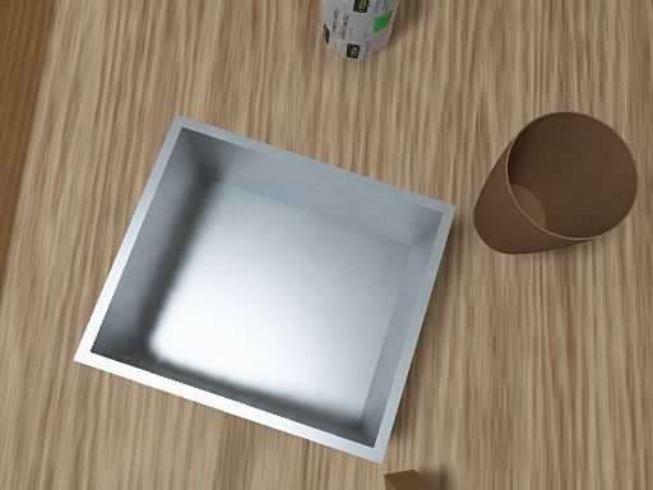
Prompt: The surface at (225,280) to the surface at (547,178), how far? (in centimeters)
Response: approximately 28.9 cm

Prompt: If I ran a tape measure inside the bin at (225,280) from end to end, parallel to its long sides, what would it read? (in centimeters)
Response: approximately 19.0 cm

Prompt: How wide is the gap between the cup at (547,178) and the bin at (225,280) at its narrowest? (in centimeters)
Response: approximately 3.7 cm

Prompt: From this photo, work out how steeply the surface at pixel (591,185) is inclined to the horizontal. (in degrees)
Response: approximately 84°

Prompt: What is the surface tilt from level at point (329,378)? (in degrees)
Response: approximately 0°

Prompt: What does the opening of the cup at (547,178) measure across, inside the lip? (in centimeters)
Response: approximately 9.2 cm

